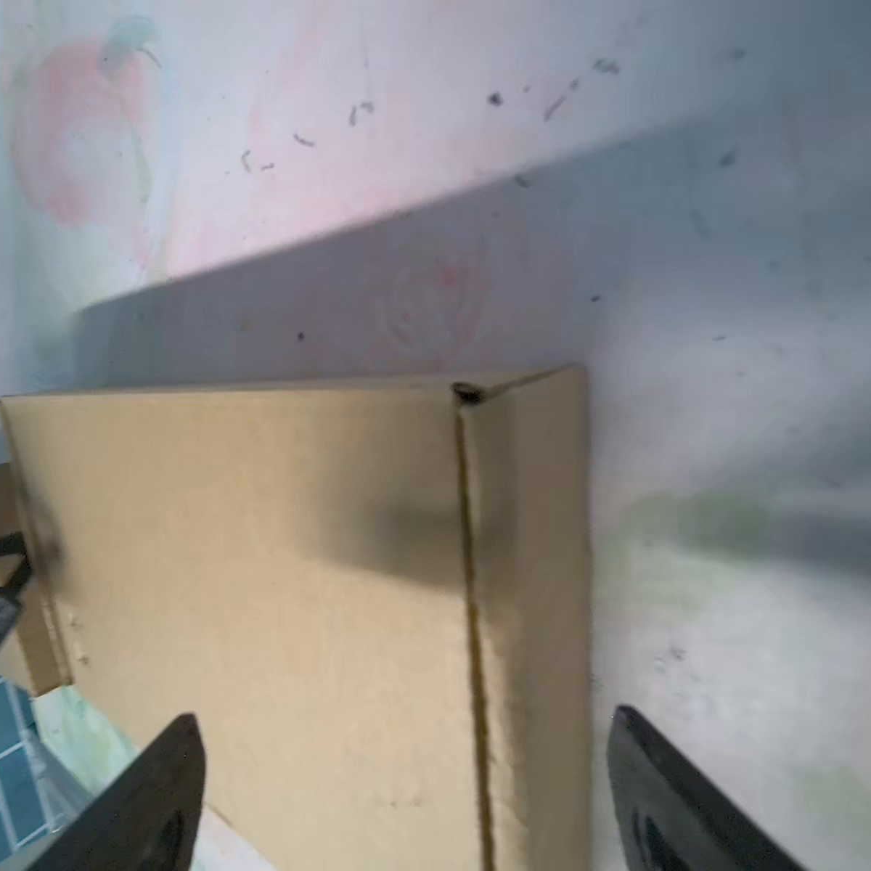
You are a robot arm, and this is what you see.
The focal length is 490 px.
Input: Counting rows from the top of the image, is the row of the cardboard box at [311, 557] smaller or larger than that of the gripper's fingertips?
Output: smaller
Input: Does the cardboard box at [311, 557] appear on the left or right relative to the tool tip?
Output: left
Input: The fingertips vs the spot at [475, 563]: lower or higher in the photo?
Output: lower
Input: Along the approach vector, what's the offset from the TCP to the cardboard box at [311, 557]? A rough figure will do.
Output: about 4 centimetres
